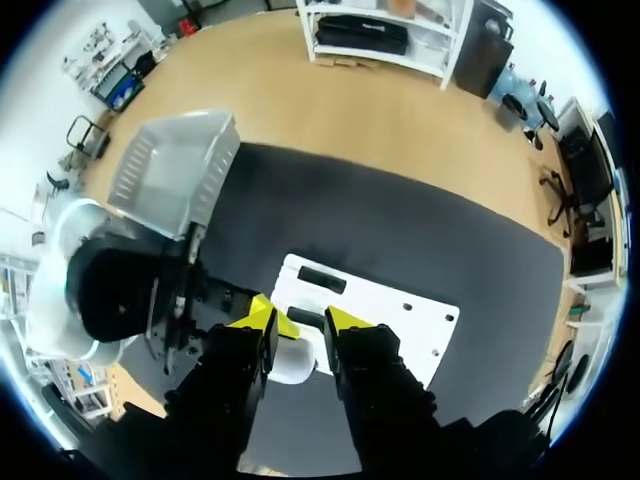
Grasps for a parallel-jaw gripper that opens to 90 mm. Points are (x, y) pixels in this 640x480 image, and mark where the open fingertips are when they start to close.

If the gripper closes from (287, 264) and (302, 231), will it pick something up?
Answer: No

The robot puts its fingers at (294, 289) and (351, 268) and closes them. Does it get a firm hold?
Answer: No

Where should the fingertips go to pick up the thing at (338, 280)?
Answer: [[317, 293], [327, 265]]

